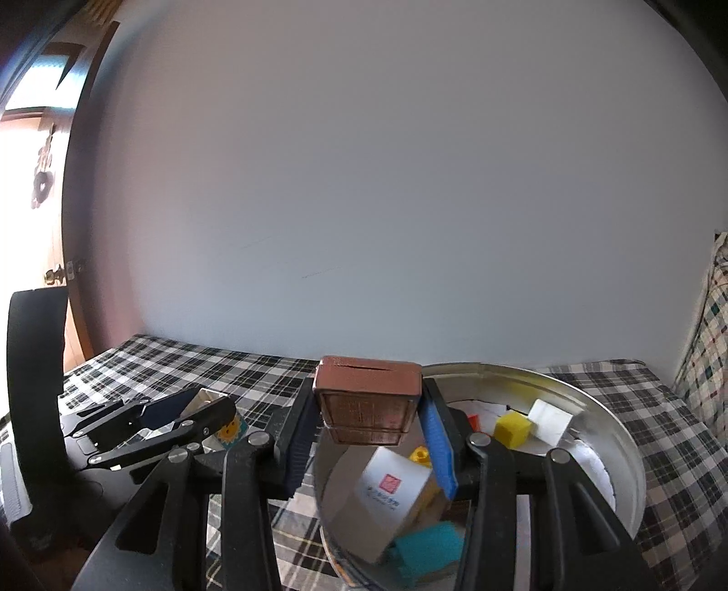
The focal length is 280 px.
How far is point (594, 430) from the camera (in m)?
0.184
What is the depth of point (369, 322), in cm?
41.9
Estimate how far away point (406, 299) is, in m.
0.397
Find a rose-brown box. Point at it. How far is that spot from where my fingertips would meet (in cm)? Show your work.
Where the fingertips would meet: at (369, 390), depth ≈ 12.9 cm
Rose-brown box: at (367, 398), depth ≈ 10.2 cm
Ahead = object depth - fingertip depth = 10.2 - 12.9 = -2.7 cm
Right of the fingertips ≈ -0.1 cm
Down from the fingertips ≈ -0.4 cm
Straight-line distance = sqrt(ahead^2 + right^2 + down^2) = sqrt((-2.7)^2 + (-0.1)^2 + (-0.4)^2) = 2.7 cm
